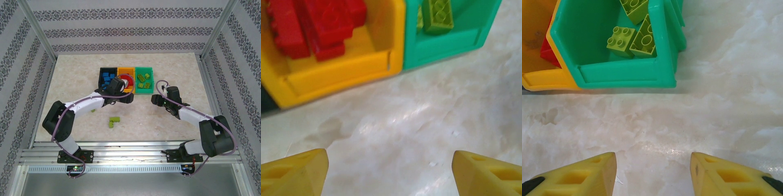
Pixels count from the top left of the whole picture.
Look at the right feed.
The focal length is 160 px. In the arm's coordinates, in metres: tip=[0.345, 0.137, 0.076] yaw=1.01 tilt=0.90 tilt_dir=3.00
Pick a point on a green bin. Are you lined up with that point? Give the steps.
Green bin: at (624, 74)
Spot straight below the gripper: (685, 159)
Offset right in the image ≈ -0.043 m
Offset up in the image ≈ 0.079 m
Image right, in the arm's axes = (cos(yaw), sin(yaw)) = (cos(1.01), sin(1.01)) = (0.532, 0.847)
Image up, in the arm's axes = (-sin(yaw), cos(yaw)) = (-0.847, 0.532)
Move = offset right × image right + offset up × image up = -0.043 × (0.532, 0.847) + 0.079 × (-0.847, 0.532) = (-0.090, 0.006) m
Goal = tip + move = (0.345, 0.137) + (-0.090, 0.006) = (0.255, 0.143) m
Length of the move = √((-0.090)² + 0.006²) = 0.090 m
Lined up (within 0.02 m)? 0.090 ≥ 0.02, so no
